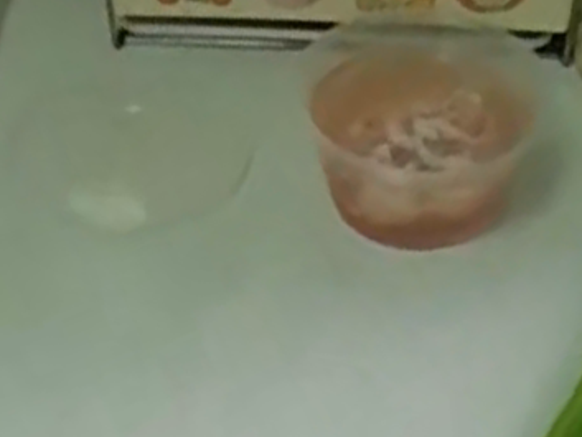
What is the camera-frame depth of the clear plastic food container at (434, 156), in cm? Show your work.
Opposite edges: (309, 116), (535, 116)
Actual size parallel to the image plane ≈ 15.8 cm
Apparent size = 535 - 309 = 226 px
Focal length ≈ 1200 px
Distance = focal length * actual size / apparent size = 1200 * 15.8 / 226 = 83.9 cm
